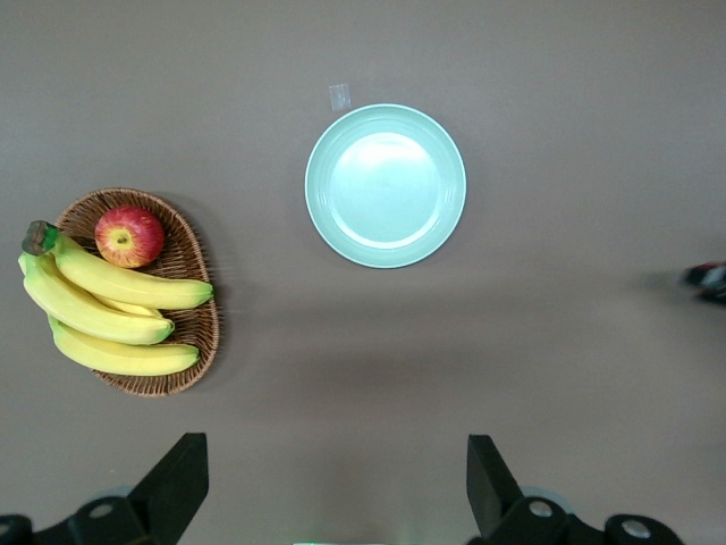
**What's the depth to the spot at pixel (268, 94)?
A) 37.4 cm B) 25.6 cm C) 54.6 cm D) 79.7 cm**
C)

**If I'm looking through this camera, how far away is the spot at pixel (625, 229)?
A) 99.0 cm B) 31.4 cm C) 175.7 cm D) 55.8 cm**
D)

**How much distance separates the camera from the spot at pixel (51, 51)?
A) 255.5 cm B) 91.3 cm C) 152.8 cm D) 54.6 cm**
D)

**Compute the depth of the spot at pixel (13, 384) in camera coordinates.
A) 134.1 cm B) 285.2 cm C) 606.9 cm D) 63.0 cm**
D)

